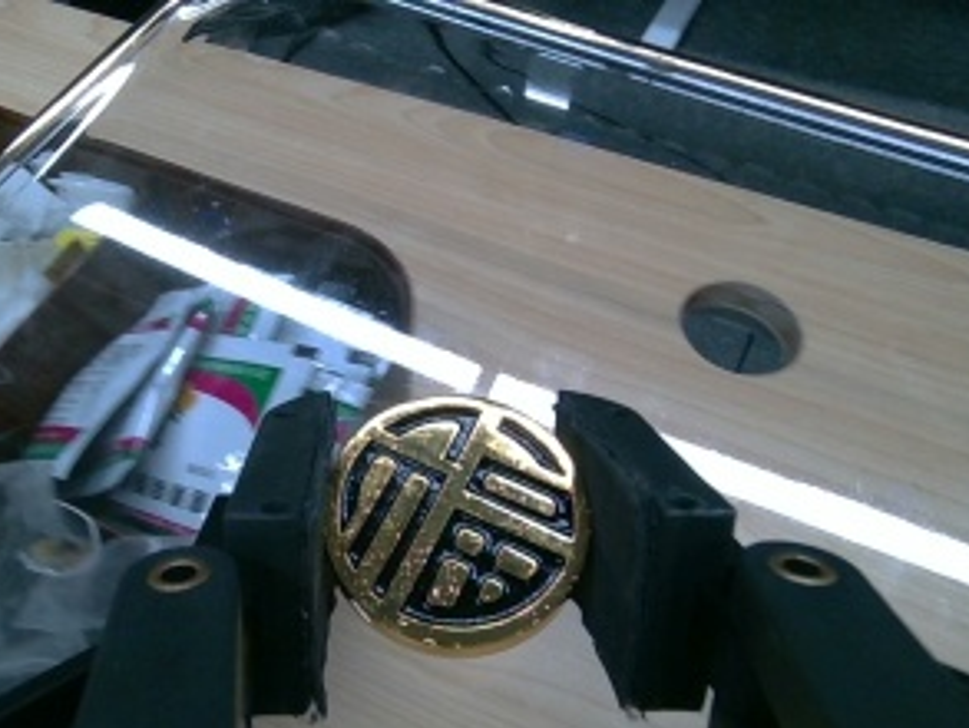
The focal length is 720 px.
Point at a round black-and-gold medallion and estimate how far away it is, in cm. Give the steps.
Pixel: (454, 511)
Edges: (456, 398), (456, 653)
Size in the image = 653 - 398 = 255 px
True size ≈ 3.1 cm
Distance from the camera = focal length × true size / size in the image = 720 × 3.1 / 255 = 8.8 cm
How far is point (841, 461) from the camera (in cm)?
27.0
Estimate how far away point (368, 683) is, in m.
0.232
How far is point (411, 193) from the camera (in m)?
0.352
